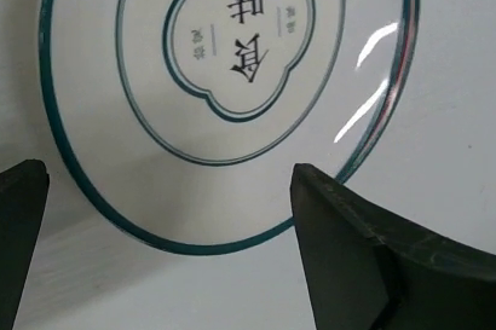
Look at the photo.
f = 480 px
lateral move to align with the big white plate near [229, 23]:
0.025 metres to the right
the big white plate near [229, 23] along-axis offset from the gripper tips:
0.081 metres
